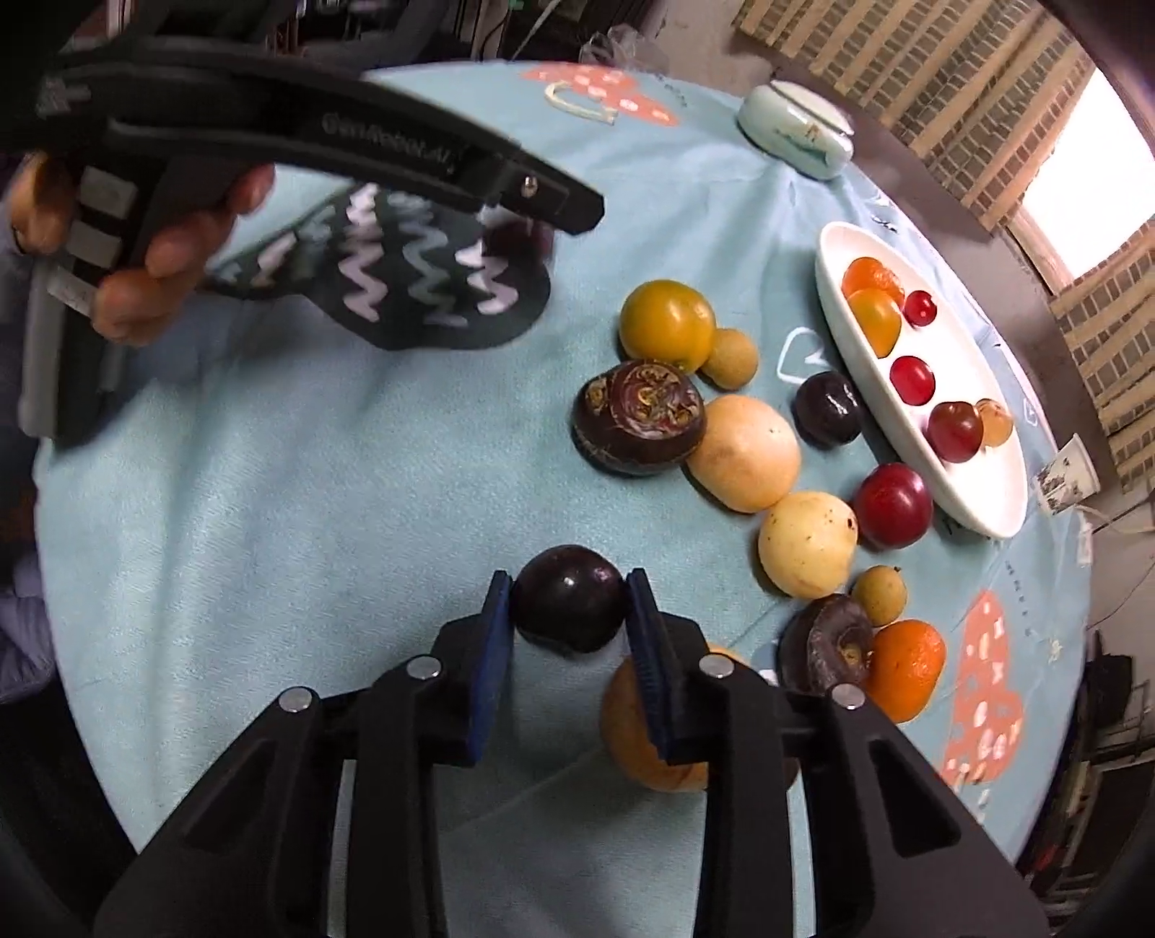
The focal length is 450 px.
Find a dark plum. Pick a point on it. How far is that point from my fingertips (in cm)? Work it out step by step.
Where the fingertips would meet: at (575, 593), depth: about 12.9 cm
Dark plum: at (569, 608), depth: about 10.9 cm
Forward = object depth - fingertip depth = 10.9 - 12.9 = -2.0 cm
Right of the fingertips: about -0.2 cm
Down from the fingertips: about -0.2 cm
Straight-line distance = sqrt(forward^2 + right^2 + down^2) = sqrt((-2.0)^2 + (-0.2)^2 + (-0.2)^2) = 2.0 cm
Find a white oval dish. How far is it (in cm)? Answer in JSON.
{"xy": [932, 462], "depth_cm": 16.2}
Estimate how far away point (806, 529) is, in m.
0.132
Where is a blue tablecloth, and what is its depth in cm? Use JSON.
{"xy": [289, 470], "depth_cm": 11.9}
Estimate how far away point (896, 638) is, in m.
0.132
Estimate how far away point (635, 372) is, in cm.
14.3
